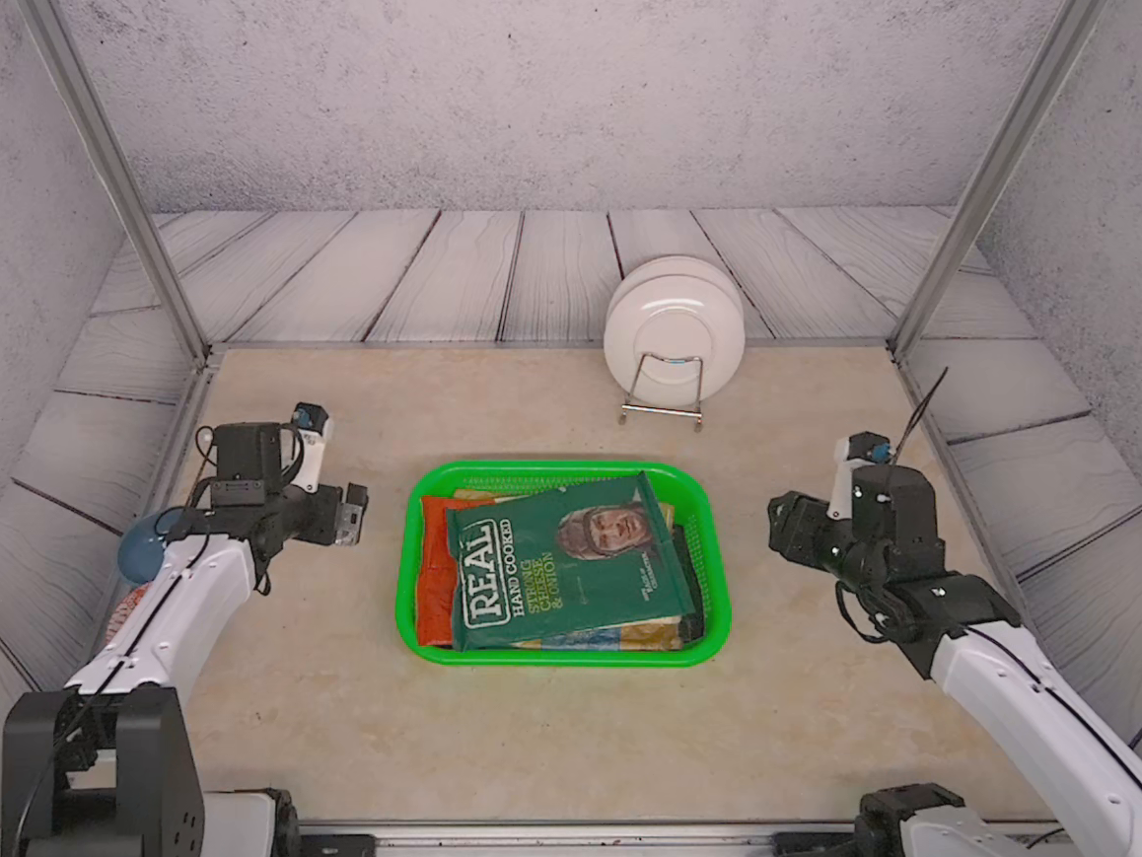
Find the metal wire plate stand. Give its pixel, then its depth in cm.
(696, 414), 110.8 cm
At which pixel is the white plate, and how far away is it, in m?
(676, 326), 1.047 m
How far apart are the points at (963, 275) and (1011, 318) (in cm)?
12.4
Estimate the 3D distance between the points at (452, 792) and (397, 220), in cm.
75.0
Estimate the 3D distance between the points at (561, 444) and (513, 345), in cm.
23.6
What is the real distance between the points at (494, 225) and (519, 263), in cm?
8.0
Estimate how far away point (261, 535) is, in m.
0.637
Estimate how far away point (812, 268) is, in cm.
115.9
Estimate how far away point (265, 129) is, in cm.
98.2
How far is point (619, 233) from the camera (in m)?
1.104
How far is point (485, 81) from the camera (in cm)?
93.5
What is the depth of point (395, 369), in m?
1.207
